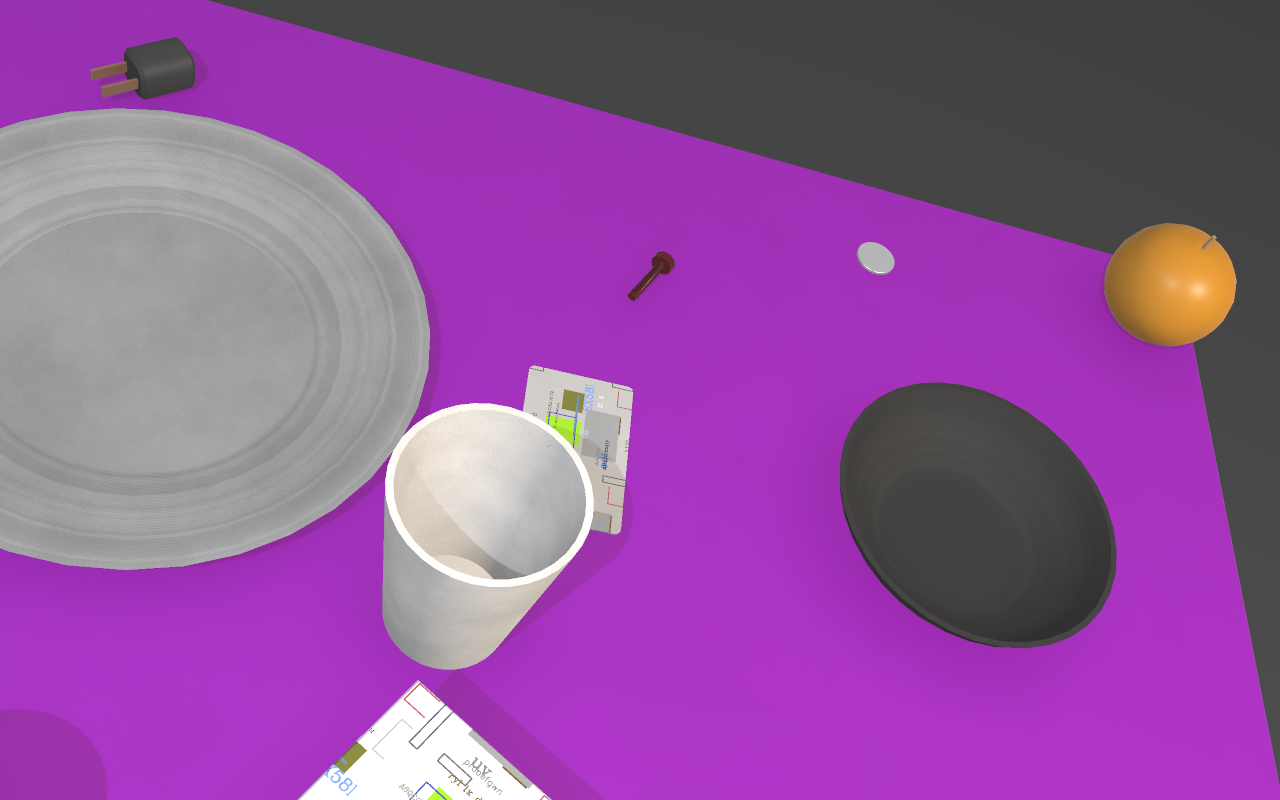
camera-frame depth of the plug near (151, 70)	27.0 inches.
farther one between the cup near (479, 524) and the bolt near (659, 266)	The bolt.
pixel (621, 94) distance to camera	73.1 inches.
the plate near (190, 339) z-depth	24.5 inches.
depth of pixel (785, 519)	26.2 inches.
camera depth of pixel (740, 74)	76.8 inches.
